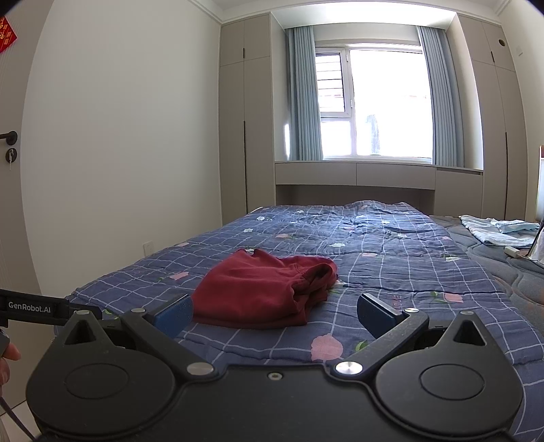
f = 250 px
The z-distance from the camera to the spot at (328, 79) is 241 cm.
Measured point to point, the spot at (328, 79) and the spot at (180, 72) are 163 cm apart.
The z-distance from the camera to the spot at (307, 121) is 238 cm.
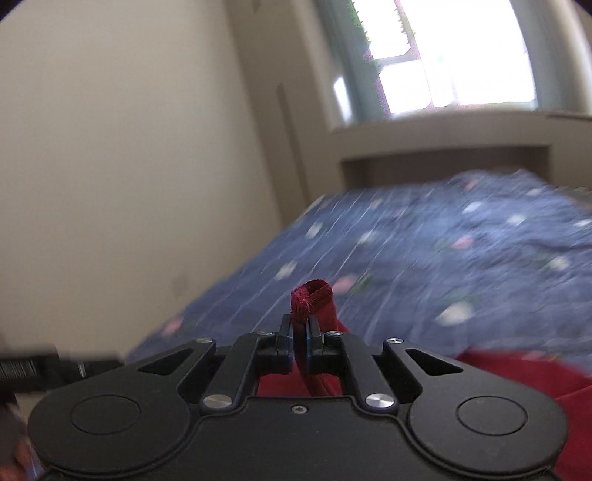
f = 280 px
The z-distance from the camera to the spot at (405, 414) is 5 cm.
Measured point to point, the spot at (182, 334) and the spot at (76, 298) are 82 cm apart.
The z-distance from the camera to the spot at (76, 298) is 87 cm.
